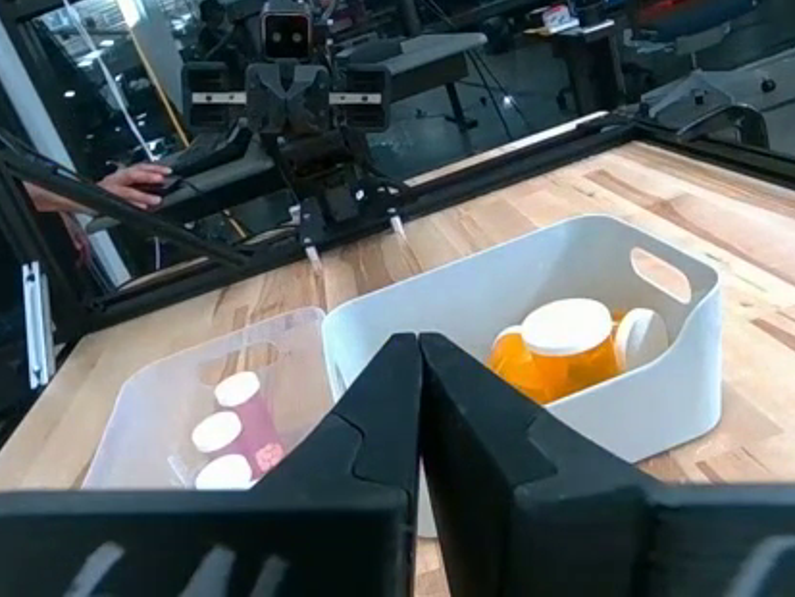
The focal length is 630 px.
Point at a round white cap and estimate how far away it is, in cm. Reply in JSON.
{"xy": [226, 474], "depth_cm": 33.0}
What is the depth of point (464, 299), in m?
0.415
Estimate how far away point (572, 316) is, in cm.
33.0
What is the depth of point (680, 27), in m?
2.340
